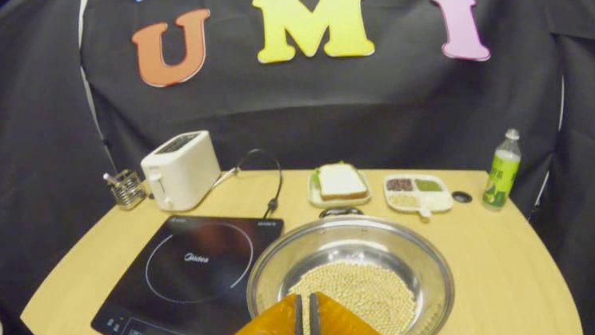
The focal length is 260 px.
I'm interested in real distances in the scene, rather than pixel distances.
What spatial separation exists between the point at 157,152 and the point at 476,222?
31.60 inches

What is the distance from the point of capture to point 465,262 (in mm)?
365

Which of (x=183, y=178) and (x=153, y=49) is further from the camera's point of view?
(x=153, y=49)

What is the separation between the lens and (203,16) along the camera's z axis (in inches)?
26.94

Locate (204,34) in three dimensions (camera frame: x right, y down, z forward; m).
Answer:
(-0.305, -0.511, 0.713)

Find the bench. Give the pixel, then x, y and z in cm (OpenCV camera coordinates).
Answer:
[508,302], at (34.4, 23.2, 25.3)

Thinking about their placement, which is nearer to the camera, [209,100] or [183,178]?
[183,178]

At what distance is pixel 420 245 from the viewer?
1.149ft

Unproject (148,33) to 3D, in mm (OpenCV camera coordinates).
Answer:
(-516, -553, 675)

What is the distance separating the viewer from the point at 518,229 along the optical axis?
39.6cm

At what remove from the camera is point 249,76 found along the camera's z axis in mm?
778

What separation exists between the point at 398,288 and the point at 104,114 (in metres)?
1.064

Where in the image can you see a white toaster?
[180,169]

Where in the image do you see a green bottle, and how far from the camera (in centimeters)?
[502,170], 43.1 centimeters

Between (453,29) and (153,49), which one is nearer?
(453,29)

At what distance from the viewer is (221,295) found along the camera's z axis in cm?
31.4

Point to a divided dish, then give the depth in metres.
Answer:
(417,192), 0.584 metres

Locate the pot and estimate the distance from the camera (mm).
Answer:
[351, 278], 360 mm

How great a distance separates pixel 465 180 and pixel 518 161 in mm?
226

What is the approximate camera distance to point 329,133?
0.841m

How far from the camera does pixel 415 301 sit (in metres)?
0.298

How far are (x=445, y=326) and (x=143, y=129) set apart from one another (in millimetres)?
1028

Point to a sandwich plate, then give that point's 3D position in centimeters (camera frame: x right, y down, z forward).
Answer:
(338, 182), at (10.0, 4.1, 62.4)
